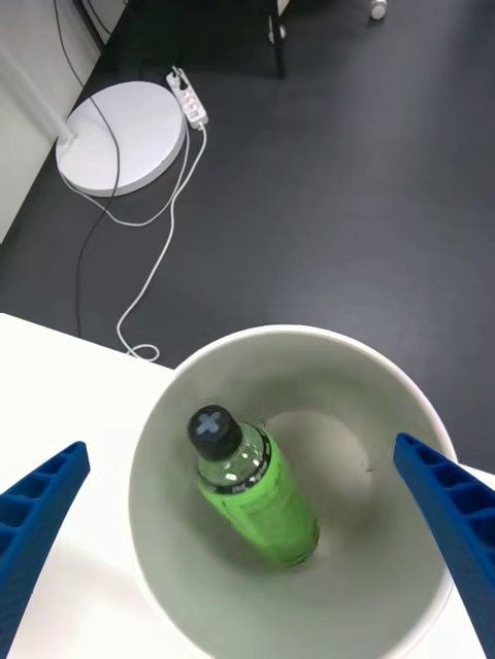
> Need depth of the spot at 103,21 from the camera. [m] A rough figure will do. Answer in JSON.
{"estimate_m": 1.9}
> is the spot at 197,319 closer than 2.2m to the camera
Answer in JSON.
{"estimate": true}
> So how far away from us is the spot at 409,33 in this picture? [m] A rough figure will do. Answer in JSON.
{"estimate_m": 1.6}
> If I'm looking through this camera, how far away is the spot at 139,213? [m] A rough figure will do. Answer in JSON.
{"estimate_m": 1.5}
> Estimate the distance between the camera and the spot at 312,297. [m] A rough figure will do. Answer in JSON.
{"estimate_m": 1.3}
> Estimate the camera's range to the spot at 97,321. [m] A rough figure will do. Answer in JSON.
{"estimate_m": 1.4}
